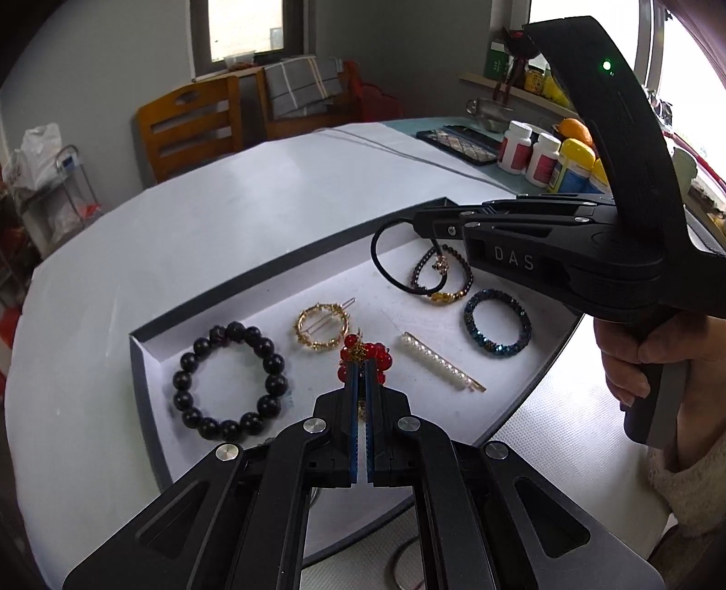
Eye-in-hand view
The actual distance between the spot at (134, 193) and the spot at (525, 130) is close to 1327 mm.
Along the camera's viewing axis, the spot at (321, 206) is 307 mm out.
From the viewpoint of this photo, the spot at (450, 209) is 155 mm away.
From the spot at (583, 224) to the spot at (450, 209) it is 83 mm.
